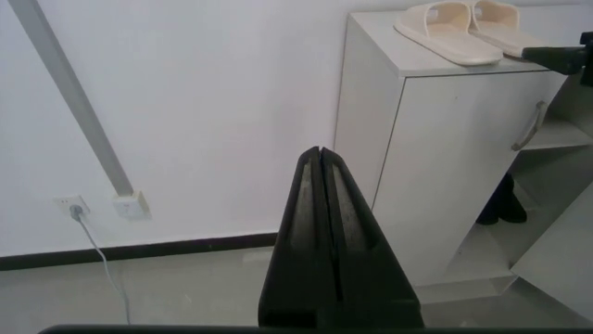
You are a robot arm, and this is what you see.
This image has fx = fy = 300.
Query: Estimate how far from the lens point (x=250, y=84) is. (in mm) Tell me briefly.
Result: Along the camera's viewing axis, point (x=250, y=84) is 596 millimetres out.
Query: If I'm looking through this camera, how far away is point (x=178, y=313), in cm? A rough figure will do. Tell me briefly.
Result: Looking through the camera, point (x=178, y=313) is about 79 centimetres away.
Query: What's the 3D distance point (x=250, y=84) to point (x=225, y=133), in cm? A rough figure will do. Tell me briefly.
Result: As the crow flies, point (x=250, y=84) to point (x=225, y=133) is 12 centimetres.
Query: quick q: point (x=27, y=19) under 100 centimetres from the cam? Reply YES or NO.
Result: YES
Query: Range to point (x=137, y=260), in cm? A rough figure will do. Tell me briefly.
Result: The range from the camera to point (x=137, y=260) is 86 centimetres.
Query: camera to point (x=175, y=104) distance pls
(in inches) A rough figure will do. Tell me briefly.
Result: Looking through the camera, point (x=175, y=104) is about 23 inches away.
